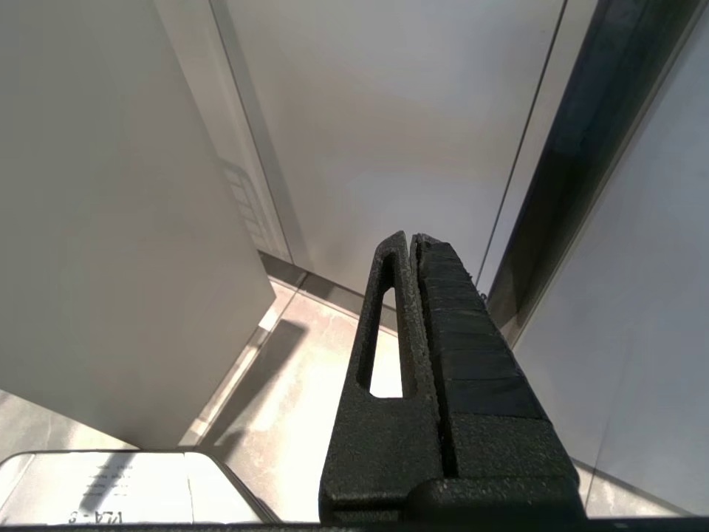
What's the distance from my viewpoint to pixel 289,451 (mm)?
750 mm from the camera.
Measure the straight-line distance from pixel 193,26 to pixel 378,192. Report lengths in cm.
About 24.2 cm apart.
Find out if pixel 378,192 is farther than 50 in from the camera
No
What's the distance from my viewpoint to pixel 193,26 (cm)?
45.5 cm or so.
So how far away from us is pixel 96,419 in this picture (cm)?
That's 54.7 cm.
